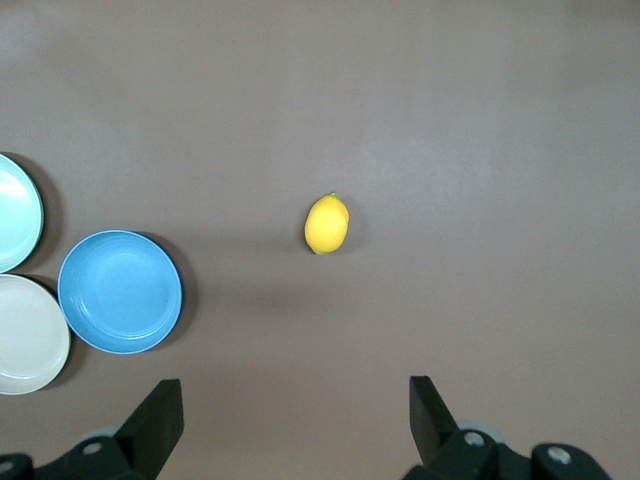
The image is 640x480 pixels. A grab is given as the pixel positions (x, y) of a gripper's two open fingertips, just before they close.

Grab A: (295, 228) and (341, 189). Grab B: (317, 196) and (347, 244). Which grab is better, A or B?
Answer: B

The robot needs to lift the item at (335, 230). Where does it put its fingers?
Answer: [[302, 212], [351, 237]]

